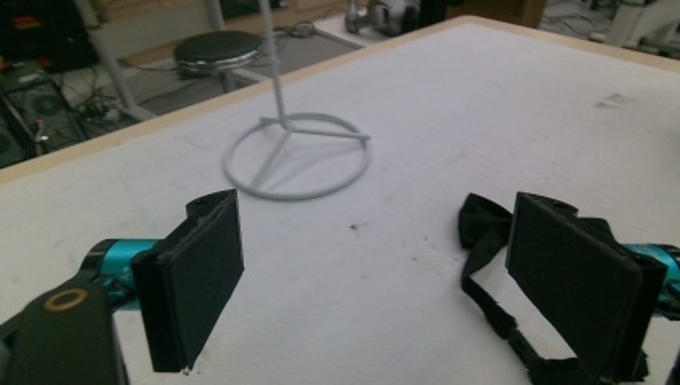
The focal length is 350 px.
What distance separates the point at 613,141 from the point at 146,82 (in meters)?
2.293

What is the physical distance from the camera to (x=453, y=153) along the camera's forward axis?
32.6cm

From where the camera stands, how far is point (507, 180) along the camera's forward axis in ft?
0.965

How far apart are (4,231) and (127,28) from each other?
5.406 feet

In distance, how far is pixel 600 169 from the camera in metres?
0.301

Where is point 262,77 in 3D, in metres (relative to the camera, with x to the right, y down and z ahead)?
(-0.427, -0.629, 1.904)

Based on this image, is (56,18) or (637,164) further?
(56,18)

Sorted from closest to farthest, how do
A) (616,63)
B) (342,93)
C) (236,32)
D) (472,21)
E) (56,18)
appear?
(342,93) < (616,63) < (472,21) < (236,32) < (56,18)

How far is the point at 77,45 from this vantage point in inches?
84.01

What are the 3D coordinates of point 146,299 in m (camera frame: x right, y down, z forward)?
(-0.037, 0.020, 0.065)

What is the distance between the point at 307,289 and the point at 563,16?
3516 millimetres

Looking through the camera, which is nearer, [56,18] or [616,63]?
[616,63]

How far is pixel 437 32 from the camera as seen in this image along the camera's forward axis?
1.923 feet

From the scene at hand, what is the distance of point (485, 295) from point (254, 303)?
0.137m

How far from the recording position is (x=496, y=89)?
423 millimetres

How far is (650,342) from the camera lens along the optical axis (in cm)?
18.8

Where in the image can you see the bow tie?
[489, 233]

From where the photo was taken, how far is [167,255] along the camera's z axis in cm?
6.6
